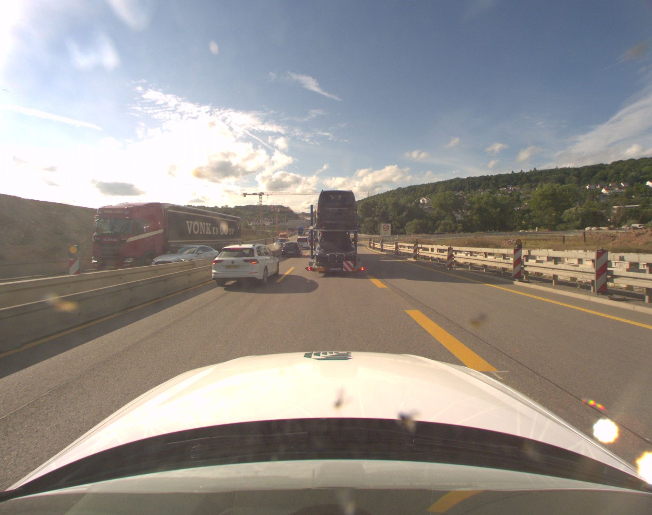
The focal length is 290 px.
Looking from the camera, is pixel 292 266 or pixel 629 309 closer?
pixel 629 309

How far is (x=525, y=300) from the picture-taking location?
7.36 m

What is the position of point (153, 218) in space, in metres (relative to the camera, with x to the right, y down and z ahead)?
(-10.18, -2.30, 16.95)

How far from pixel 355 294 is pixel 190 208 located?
1721 cm

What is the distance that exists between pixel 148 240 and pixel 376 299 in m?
14.6

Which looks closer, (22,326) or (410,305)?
(22,326)

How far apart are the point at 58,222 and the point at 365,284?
88.4ft

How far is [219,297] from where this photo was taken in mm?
8538

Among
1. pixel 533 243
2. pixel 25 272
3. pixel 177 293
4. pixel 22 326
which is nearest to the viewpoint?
pixel 22 326

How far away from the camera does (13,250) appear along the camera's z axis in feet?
56.7

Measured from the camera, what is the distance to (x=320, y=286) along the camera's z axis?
394 inches

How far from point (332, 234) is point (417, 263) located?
26.7 feet

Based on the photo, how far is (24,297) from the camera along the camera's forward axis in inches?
228

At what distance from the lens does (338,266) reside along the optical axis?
46.4 ft

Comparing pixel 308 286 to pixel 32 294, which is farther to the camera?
pixel 308 286

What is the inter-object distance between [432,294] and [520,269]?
4.55 metres

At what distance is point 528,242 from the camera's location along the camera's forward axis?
6785 centimetres

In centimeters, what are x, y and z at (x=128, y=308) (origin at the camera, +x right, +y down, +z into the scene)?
(-466, 117, 689)

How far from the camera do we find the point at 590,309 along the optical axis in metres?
6.44

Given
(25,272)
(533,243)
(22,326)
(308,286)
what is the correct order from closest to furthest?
(22,326)
(308,286)
(25,272)
(533,243)

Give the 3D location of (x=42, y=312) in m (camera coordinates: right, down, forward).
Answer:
(-4.69, 0.89, 4.84)

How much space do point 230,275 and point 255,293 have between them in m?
1.08

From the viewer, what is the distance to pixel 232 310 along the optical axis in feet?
22.1
